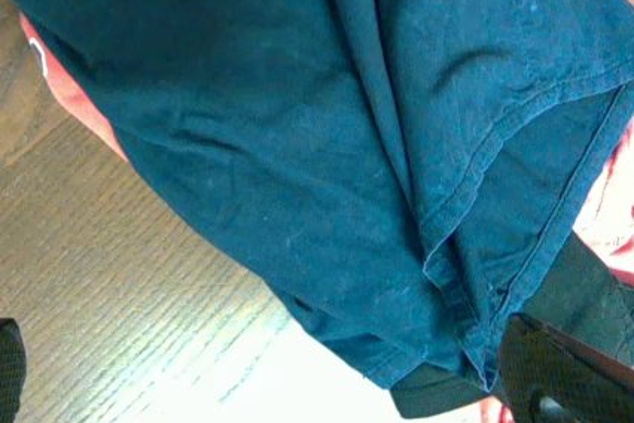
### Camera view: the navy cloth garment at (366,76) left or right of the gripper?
right

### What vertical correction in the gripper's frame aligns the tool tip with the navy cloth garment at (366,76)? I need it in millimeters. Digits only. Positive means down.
-24

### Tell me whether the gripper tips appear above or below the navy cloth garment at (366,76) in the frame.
below

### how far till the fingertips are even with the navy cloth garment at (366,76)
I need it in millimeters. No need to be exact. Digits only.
142

